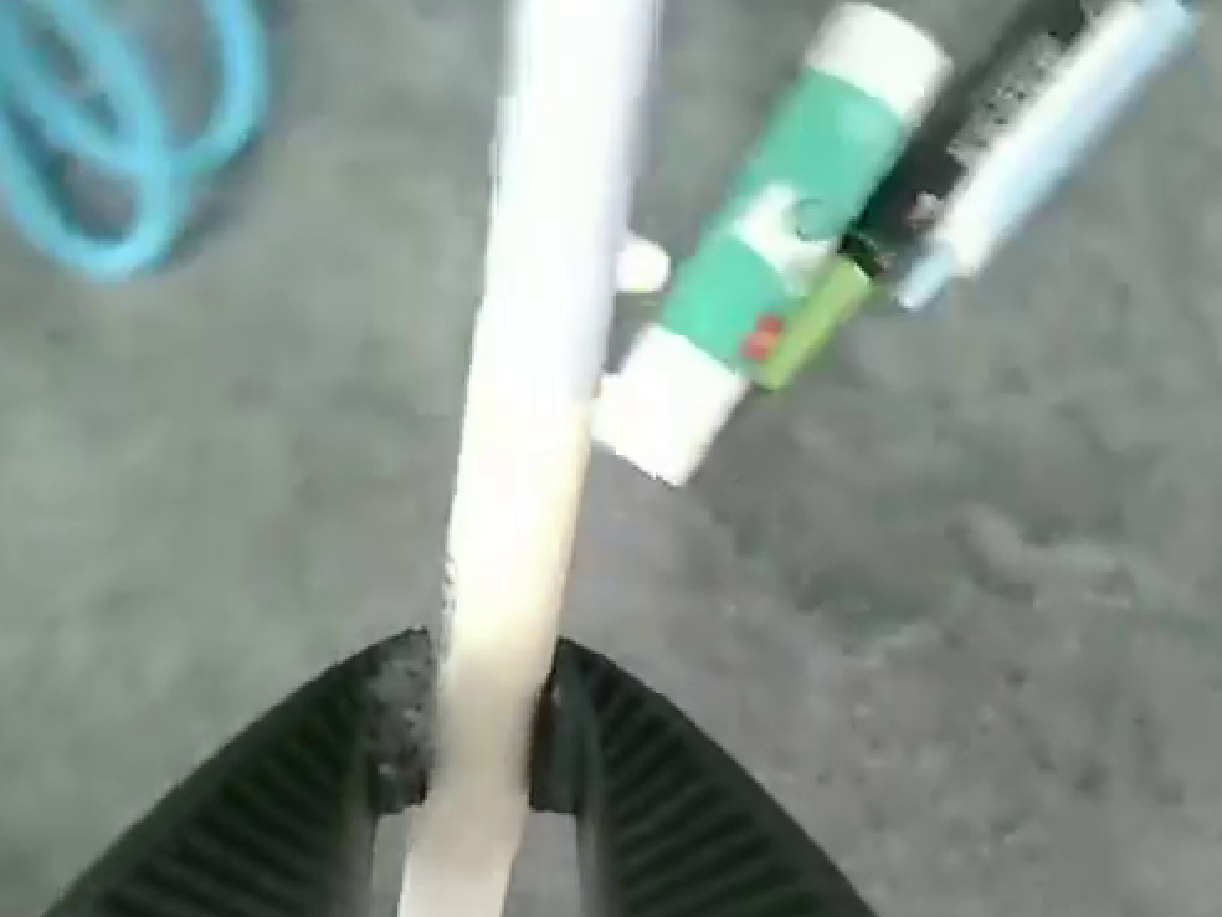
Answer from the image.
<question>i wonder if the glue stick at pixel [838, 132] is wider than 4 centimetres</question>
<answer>No</answer>
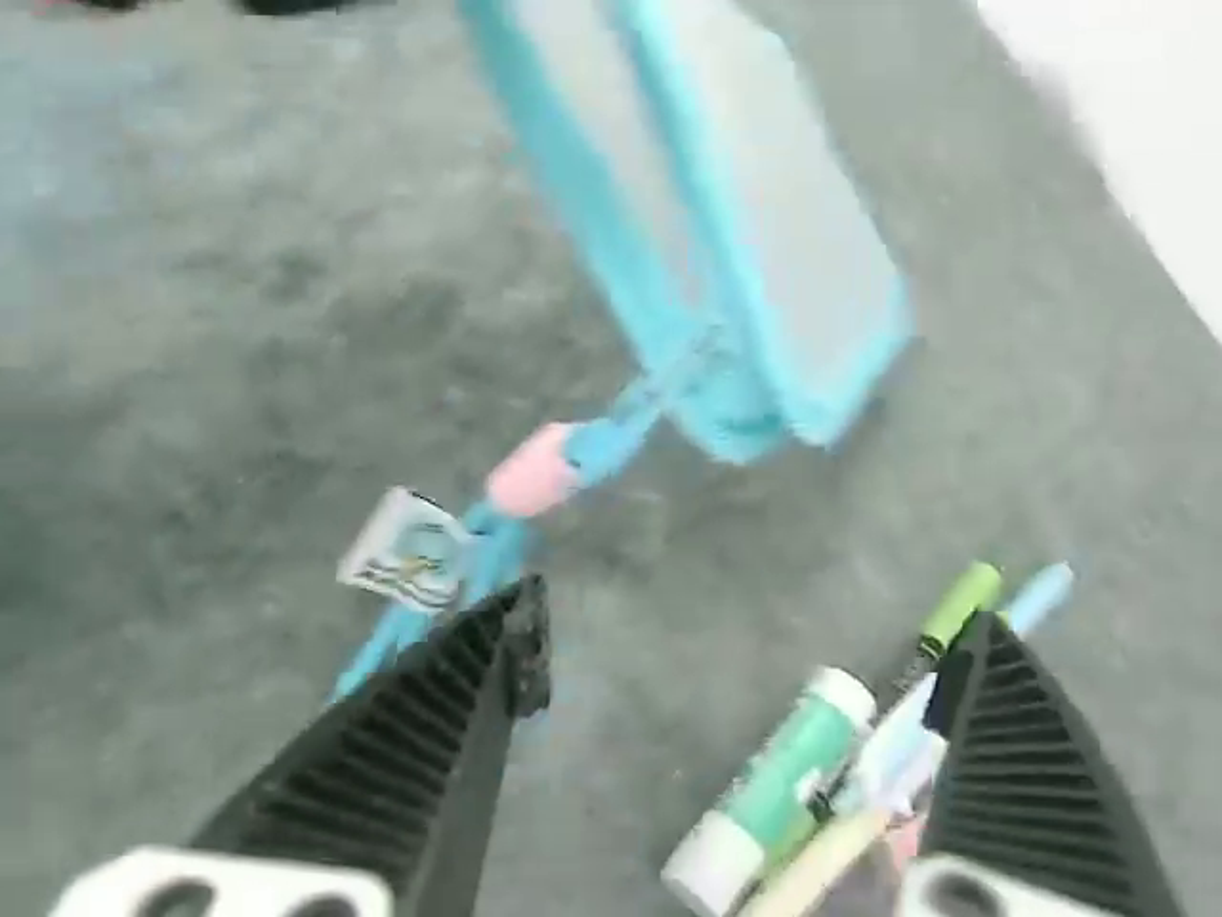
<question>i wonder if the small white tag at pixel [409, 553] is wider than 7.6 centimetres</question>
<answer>No</answer>
